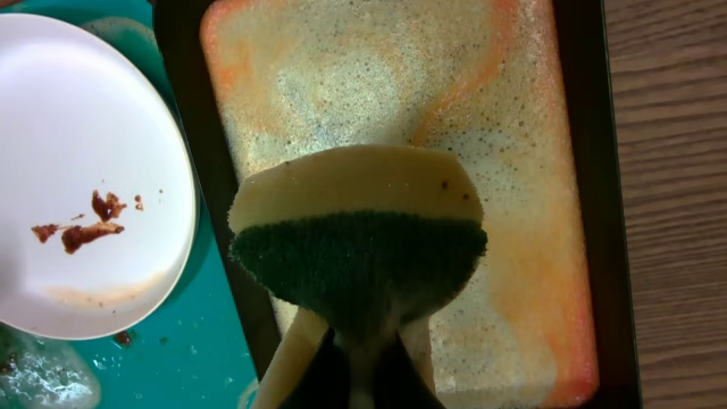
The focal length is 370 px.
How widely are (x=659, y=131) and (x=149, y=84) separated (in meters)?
0.28

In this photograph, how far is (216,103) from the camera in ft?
0.66

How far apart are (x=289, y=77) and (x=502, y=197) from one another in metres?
0.13

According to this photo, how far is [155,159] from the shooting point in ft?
0.71

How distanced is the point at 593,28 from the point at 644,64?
1.61 inches

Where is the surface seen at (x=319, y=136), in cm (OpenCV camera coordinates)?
(-2.2, -3.6, 20.0)

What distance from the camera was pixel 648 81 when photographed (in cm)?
18.7

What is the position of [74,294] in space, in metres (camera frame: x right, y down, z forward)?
(-0.191, 0.061, 0.244)

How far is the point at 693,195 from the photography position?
196mm

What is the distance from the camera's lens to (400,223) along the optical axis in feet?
0.26

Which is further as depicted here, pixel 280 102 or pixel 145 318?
pixel 145 318

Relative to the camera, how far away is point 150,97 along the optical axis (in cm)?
20.8

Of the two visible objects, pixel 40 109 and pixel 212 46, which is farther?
pixel 40 109

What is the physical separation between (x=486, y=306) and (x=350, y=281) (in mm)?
156

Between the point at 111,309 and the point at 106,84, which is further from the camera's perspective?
the point at 111,309

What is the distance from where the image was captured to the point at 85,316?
0.793ft

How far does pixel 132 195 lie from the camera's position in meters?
0.23

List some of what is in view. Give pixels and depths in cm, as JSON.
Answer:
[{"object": "foamy orange tray", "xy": [534, 136], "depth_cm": 18.8}, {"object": "sponge", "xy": [358, 222], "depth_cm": 7.7}]
